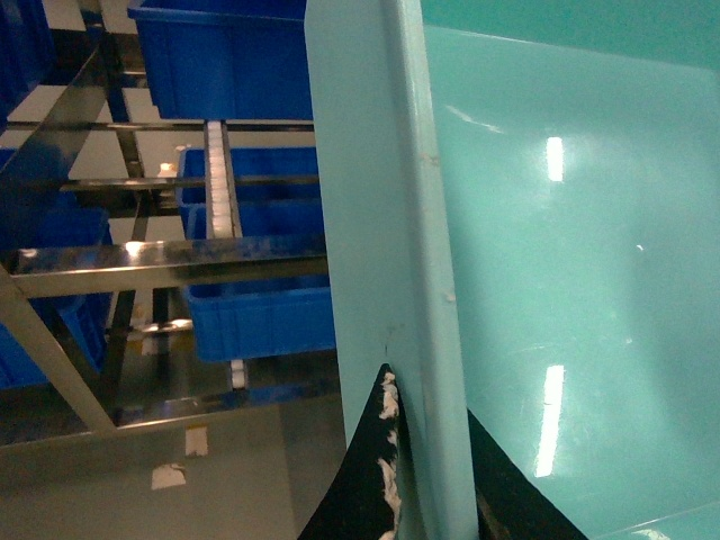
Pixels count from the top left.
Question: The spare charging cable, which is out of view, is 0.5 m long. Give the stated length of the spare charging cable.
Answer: 0.5 m

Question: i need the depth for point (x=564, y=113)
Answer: The camera is 8.1 in from point (x=564, y=113).

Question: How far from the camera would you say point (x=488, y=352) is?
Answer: About 6.9 in.

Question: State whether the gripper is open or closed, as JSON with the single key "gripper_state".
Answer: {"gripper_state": "closed"}

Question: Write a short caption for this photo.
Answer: Teal container near a metal rack of blue bins

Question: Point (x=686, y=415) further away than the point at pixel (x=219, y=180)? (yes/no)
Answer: No

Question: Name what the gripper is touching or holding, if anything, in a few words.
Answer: The wall of a teal container

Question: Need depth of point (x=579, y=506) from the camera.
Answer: Maybe 6.9 in.

